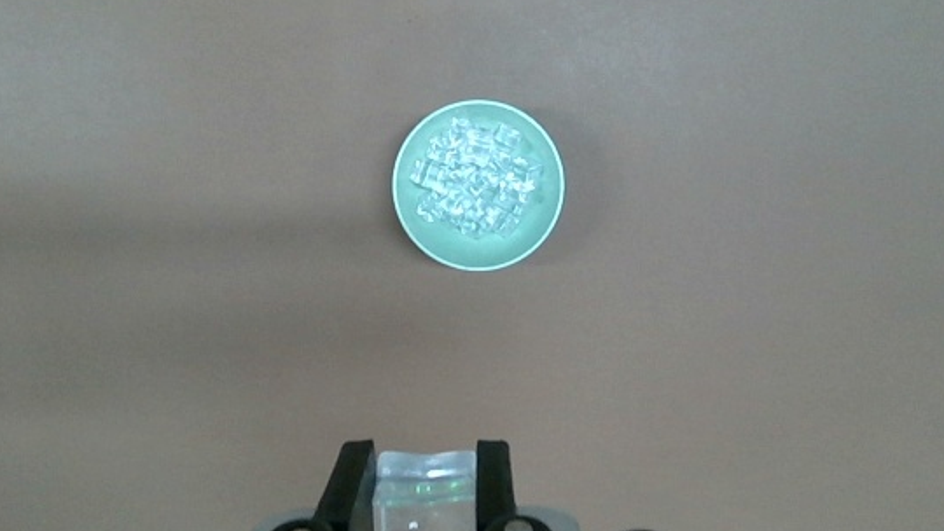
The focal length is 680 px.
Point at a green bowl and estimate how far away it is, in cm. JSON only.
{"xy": [455, 250], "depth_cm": 55.7}
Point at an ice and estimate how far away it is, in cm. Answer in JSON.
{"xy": [423, 500], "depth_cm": 14.9}
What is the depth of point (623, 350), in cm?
60.3
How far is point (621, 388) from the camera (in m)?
0.609
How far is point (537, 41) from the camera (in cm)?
56.1
